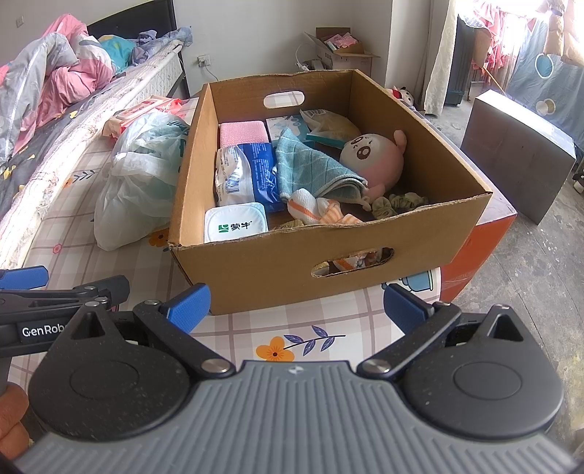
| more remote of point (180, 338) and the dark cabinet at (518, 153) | the dark cabinet at (518, 153) |
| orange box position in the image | (481, 241) |
